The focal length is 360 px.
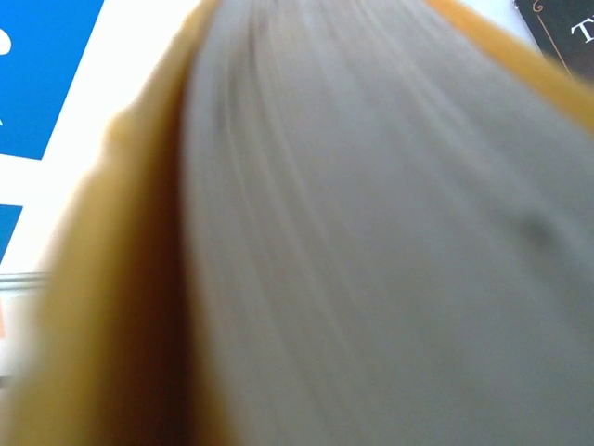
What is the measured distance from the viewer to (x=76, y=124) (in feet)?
1.798

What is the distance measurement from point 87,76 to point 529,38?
512 millimetres

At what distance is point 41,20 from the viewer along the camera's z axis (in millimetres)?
419

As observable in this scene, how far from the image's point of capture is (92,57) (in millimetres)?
473

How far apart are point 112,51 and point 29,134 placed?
188 mm

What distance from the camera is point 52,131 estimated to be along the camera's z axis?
542 millimetres

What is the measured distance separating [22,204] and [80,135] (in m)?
0.198

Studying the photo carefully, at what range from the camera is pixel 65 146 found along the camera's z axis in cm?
57.2

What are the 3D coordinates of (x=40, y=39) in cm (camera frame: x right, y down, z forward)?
(-30.6, -22.0, 43.5)

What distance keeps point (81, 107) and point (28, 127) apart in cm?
8.1

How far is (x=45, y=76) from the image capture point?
0.472m

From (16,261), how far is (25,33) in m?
0.536

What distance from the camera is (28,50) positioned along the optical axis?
1.441 ft

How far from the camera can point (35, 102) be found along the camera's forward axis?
496mm

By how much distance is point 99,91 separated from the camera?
51.6 cm

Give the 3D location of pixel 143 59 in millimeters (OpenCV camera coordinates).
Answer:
(-209, -225, 500)

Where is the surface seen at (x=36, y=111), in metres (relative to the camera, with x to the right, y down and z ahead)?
(-0.362, -0.155, 0.506)

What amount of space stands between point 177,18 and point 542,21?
41.7 centimetres
